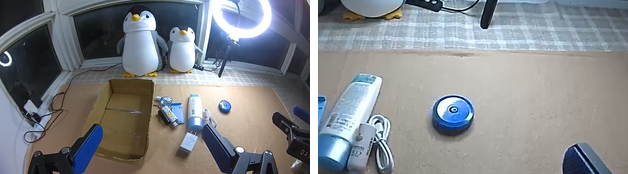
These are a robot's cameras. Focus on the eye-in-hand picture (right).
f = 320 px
### Jaw opening for the blue case @ (453, 114)? Tell me briefly.
Close to 5.0 cm.

### how far away is the tube @ (348, 118) from the camera in this shot
Tell me briefly.
Estimated at 35.3 cm.

### Please compute the straight-line distance between the tube @ (348, 118) and the blue case @ (453, 114). Tell me briefly.
I get 12.3 cm.

